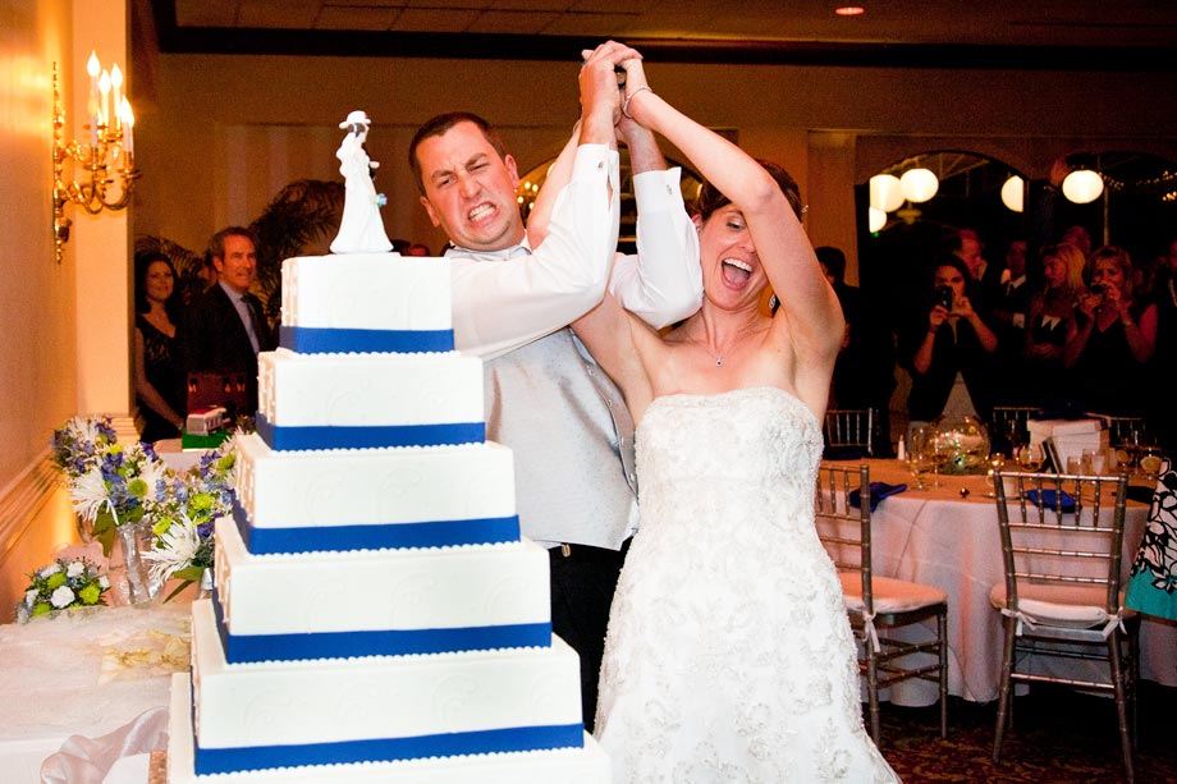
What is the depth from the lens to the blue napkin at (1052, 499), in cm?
543.0
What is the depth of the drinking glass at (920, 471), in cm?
610.2
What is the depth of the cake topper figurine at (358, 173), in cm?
183.1
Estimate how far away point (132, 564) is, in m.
3.28
